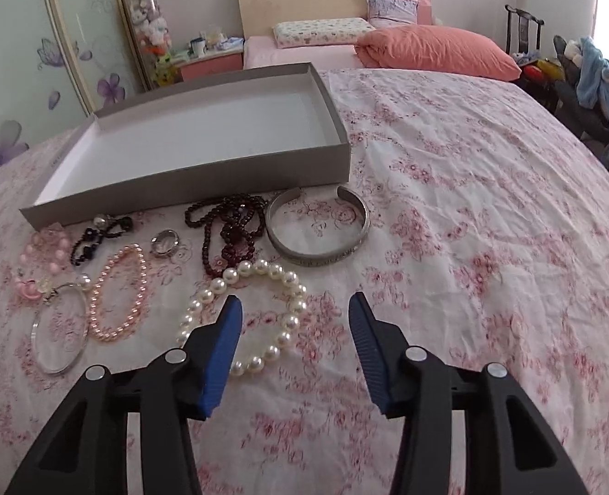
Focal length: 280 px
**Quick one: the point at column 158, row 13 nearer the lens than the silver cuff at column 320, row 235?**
no

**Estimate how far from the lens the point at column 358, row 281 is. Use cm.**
15.7cm

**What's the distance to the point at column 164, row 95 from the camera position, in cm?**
30.4cm

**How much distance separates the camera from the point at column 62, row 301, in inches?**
6.0in

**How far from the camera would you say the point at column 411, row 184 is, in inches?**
7.9in

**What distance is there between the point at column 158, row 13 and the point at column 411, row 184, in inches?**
84.3in

